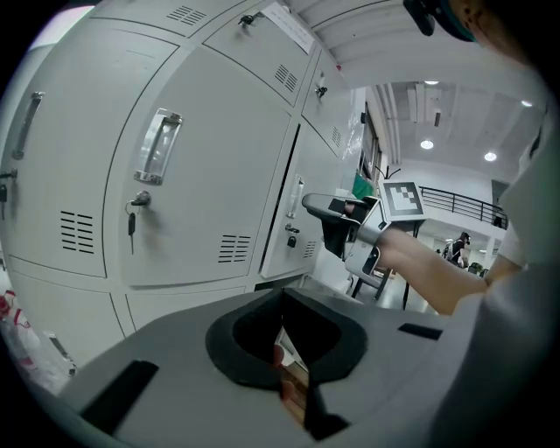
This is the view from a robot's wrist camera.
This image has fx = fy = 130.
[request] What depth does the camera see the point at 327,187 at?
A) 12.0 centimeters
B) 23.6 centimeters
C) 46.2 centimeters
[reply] C
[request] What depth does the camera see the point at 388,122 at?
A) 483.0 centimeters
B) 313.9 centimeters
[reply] B
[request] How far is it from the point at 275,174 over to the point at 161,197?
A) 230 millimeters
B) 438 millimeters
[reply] A
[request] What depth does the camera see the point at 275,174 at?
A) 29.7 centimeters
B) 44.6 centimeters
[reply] A
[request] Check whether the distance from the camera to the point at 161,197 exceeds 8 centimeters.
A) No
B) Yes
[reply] B
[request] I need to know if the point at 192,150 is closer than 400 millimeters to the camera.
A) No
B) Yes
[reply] B
